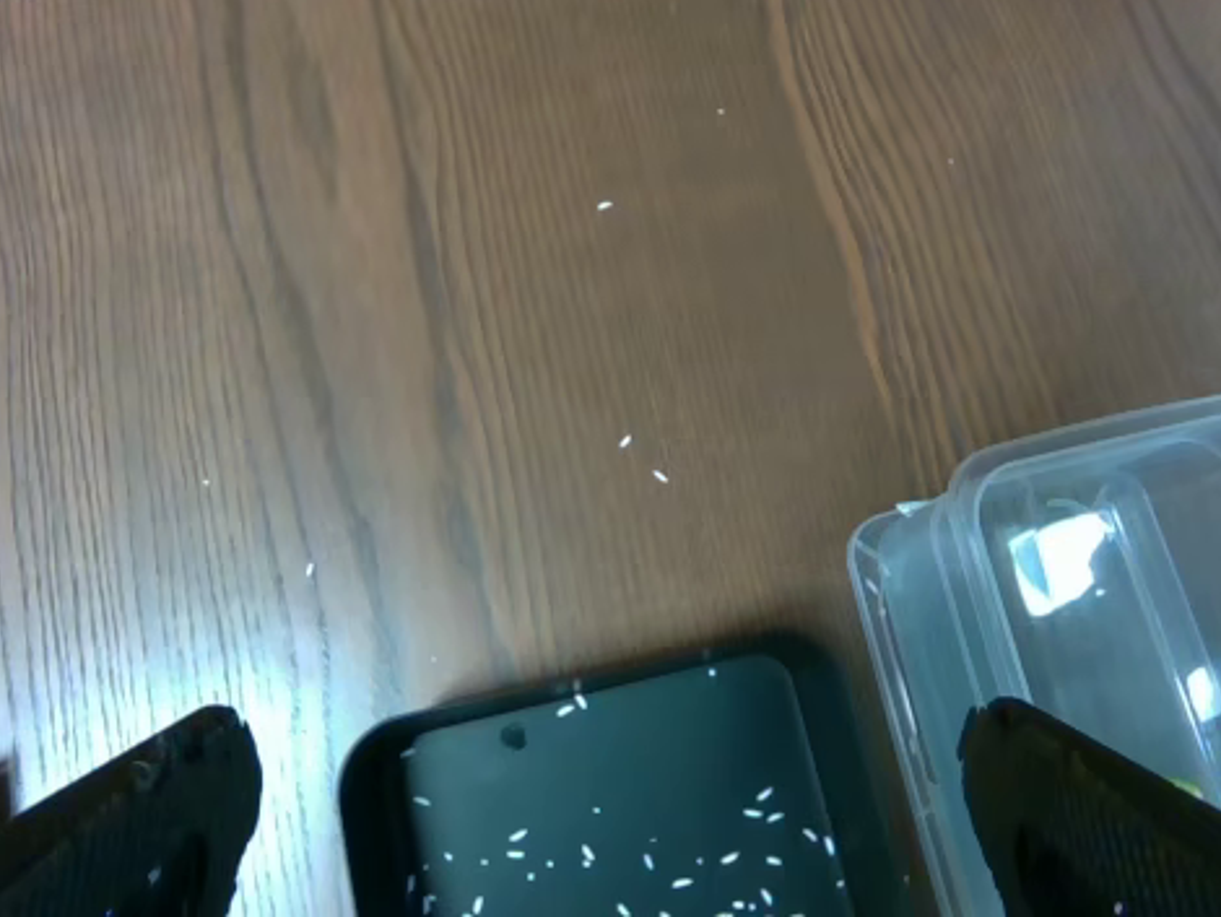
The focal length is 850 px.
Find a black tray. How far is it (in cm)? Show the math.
Location: (541, 798)
Opposite edges: (341, 776), (871, 776)
Size in pixels = 871 − 341 = 530 px
Physical size ≈ 20.8 cm
Depth = focal length × physical size ÷ size in pixels = 850 × 20.8 ÷ 530 = 33.4 cm
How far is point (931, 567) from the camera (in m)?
0.311
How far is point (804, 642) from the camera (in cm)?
34.8
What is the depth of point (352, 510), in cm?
34.7
